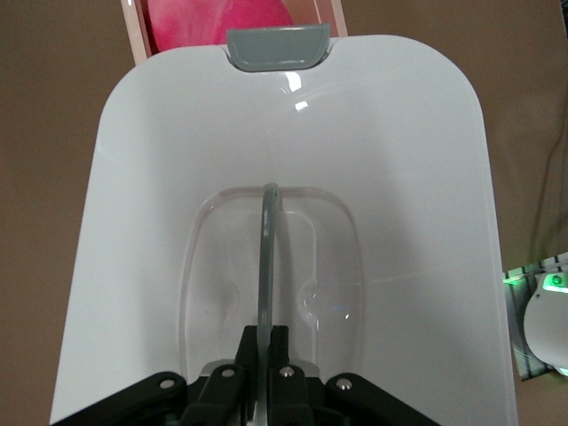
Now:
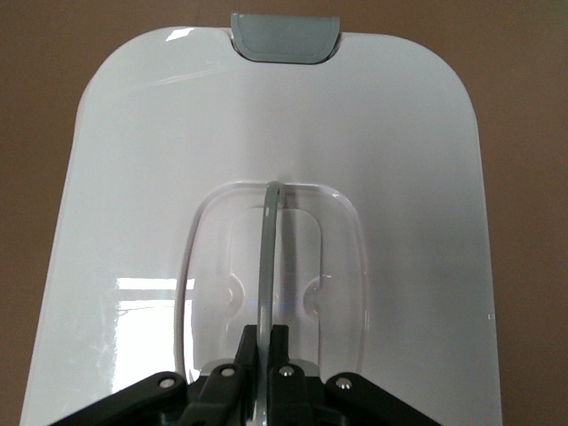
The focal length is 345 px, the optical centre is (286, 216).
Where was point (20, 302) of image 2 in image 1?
[45, 95]
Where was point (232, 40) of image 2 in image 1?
moved
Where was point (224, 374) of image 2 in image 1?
on the gripper
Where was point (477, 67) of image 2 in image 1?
out of view
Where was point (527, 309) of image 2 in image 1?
hidden
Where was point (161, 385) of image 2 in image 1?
on the gripper
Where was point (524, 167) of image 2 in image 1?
out of view
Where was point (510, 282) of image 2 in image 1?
hidden
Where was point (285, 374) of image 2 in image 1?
on the gripper
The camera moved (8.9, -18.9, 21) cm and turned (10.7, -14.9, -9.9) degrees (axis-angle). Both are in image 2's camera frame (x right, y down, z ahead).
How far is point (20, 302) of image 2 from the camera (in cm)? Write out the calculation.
In image 1: (45, 95)
Lens distortion: small
Corrected for the turn = (45, 95) rotated by (-10.7, 14.9, 9.9) degrees = (182, 148)
Shift in x = 182 − 20 = 162 px
Pixels from centre = 182 − 286 = -104 px
Depth = (focal length × move right − pixels from centre × move ahead) ÷ shift = (345 × 8.9 − (-104) × 21) ÷ 162 = (3070.5 − (-2184)) ÷ 162 = 5254.5 ÷ 162 = 32.4 cm
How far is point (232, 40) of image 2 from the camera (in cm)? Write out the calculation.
In image 1: it moved, so can't triangulate
Depth by eye ≈ 21.2 cm
